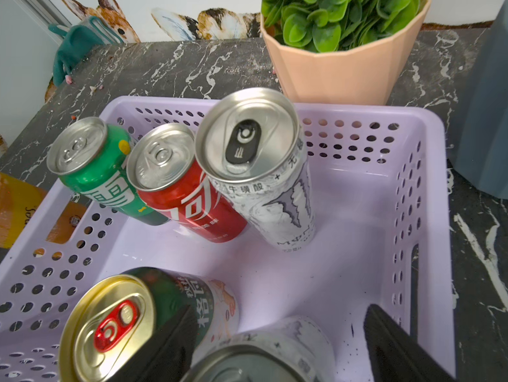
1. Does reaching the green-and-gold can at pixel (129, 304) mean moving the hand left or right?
left
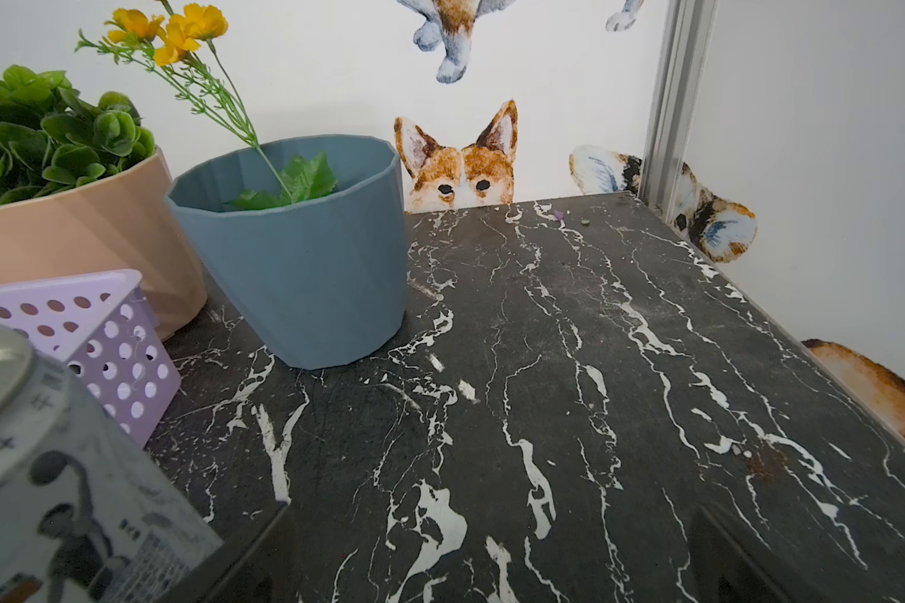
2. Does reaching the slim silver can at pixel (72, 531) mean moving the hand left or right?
left
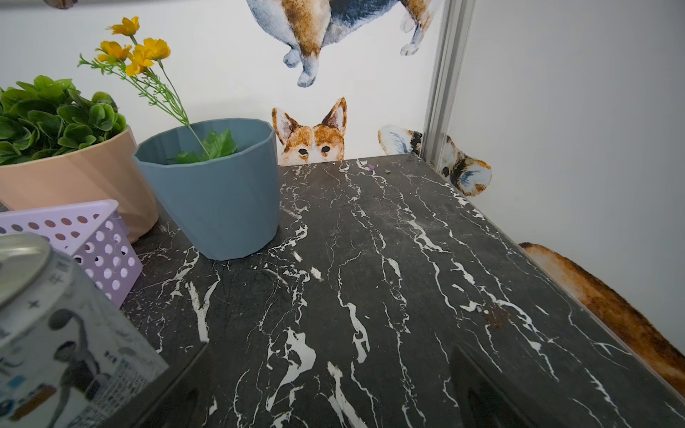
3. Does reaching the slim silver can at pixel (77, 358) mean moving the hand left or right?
left
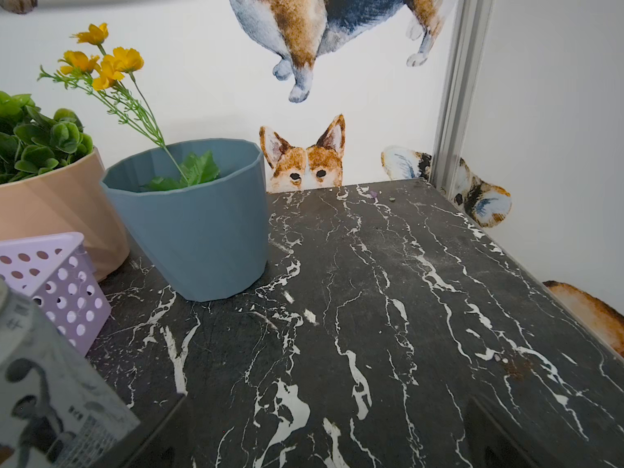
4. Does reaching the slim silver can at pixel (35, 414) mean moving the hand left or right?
left
